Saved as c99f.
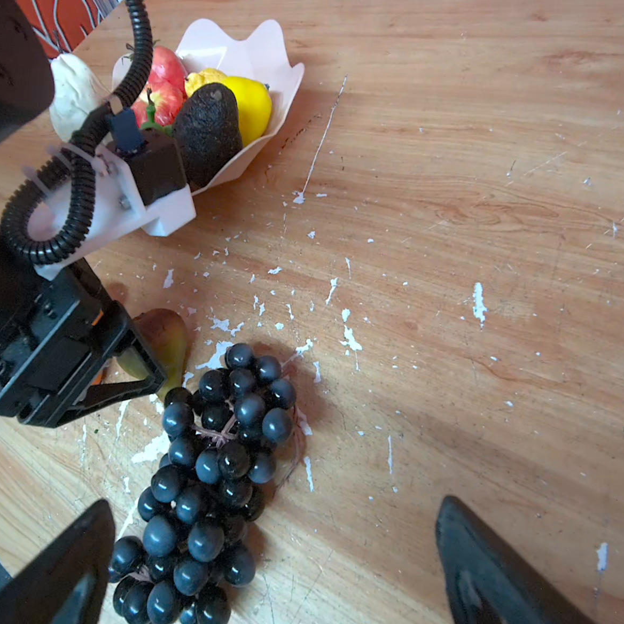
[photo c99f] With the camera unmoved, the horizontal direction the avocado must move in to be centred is right.
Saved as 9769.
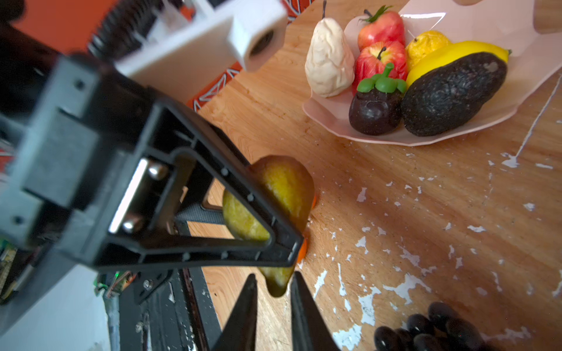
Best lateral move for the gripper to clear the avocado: left.
